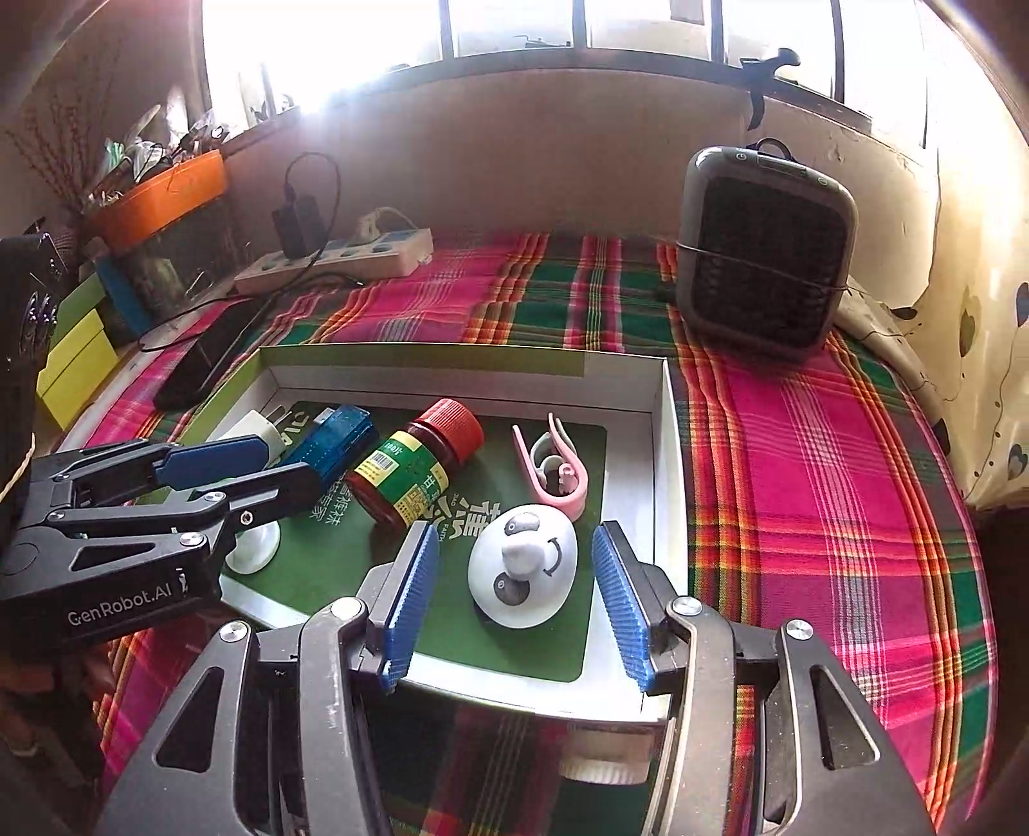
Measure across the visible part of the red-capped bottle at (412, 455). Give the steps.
Physical size: about 3.1 cm
Edge pixels: (393, 433), (444, 490)
Size in pixels = sqrt((444 - 393)^2 + (490 - 433)^2) = 76 px
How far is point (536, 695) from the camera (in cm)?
11.1
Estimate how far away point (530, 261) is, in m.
0.350
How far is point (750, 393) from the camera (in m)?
0.206
